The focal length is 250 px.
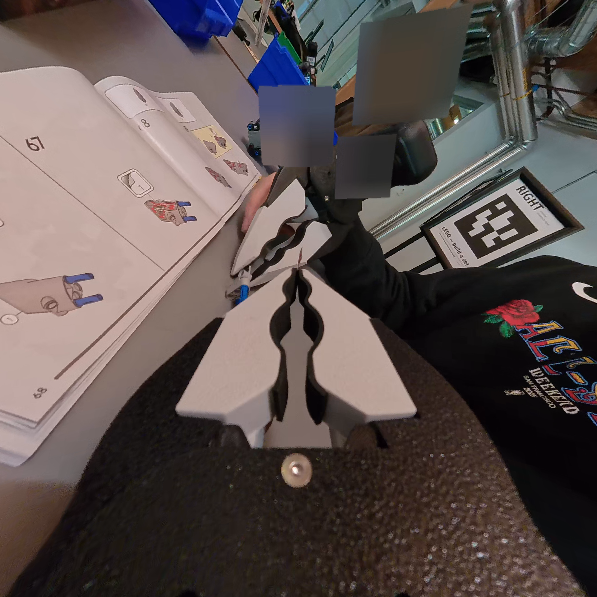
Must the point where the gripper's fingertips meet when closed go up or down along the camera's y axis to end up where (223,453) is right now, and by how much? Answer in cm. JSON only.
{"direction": "down", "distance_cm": 4.7}

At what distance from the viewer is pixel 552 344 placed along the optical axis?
0.272 m

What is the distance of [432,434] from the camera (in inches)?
2.37

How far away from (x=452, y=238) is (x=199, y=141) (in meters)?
0.817

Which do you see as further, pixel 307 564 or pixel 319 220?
pixel 319 220

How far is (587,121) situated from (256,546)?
14.964ft

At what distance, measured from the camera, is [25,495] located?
0.082m

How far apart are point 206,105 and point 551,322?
20.00 inches

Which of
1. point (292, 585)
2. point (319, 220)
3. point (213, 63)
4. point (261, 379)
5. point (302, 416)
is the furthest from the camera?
point (213, 63)

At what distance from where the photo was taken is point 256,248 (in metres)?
0.212

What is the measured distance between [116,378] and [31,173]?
0.111 meters

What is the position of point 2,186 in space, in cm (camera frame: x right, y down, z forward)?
(-13.5, -5.1, 11.4)

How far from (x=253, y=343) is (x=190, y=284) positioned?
0.372 feet

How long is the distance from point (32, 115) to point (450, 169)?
4680 millimetres

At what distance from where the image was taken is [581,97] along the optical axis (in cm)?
290.3

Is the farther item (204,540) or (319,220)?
(319,220)

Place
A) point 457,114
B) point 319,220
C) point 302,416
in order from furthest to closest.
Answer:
point 457,114
point 319,220
point 302,416

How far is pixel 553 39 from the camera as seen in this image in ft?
7.651

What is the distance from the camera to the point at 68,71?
0.504ft

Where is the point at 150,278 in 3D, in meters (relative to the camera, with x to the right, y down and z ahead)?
(-0.090, -0.012, 0.151)

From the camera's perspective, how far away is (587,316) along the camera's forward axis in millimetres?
271

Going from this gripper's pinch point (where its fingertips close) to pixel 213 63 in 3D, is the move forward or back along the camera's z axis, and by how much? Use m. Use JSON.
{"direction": "forward", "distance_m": 0.300}

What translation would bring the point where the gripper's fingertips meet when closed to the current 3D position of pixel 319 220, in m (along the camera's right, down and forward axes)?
(0.021, -0.065, 0.102)

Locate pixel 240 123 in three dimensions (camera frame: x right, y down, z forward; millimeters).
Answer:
(-97, -293, 419)

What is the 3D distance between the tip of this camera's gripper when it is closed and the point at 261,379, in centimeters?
8.9

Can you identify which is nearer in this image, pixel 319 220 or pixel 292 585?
pixel 292 585

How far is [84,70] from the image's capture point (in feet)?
0.633
